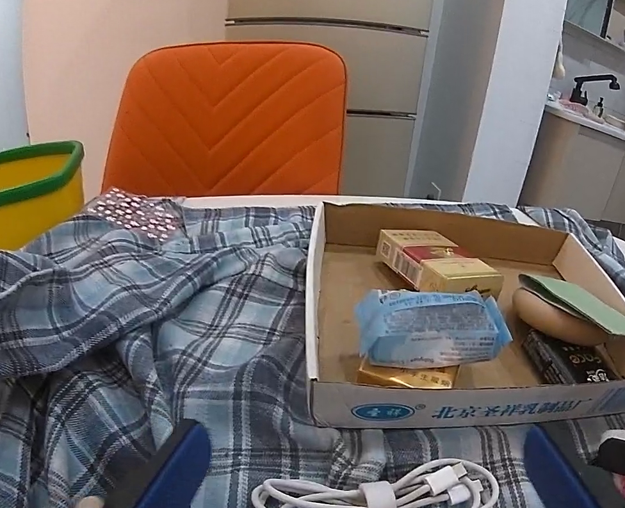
**Question:** distance from camera to the box seen at column 481, row 410?
1) 178 mm
2) 91 mm
**Answer:** 1

**Question:** how far away is the point at column 560, row 24 from the camera in this shot
1) 938 mm
2) 1837 mm
3) 479 mm
4) 3600 mm
**Answer:** 1

**Question:** Taking 200 mm as the threshold, is the orange chair seen at column 232, row 122 beyond it from the camera?
1) No
2) Yes
**Answer:** 2

**Question:** Guess how far the blue tissue pack seen at column 430, row 327 is from the lens.
1) 106 mm
2) 196 mm
3) 668 mm
4) 361 mm
**Answer:** 2

**Question:** How far off is the shirt seen at column 78, row 333 from whoever took this picture?
1) 71 mm
2) 190 mm
3) 116 mm
4) 43 mm
**Answer:** 2

**Question:** how much behind the point at column 322, row 4 is the point at column 578, row 132
1) 581 mm
2) 142 mm
3) 1175 mm
4) 287 mm
**Answer:** 4

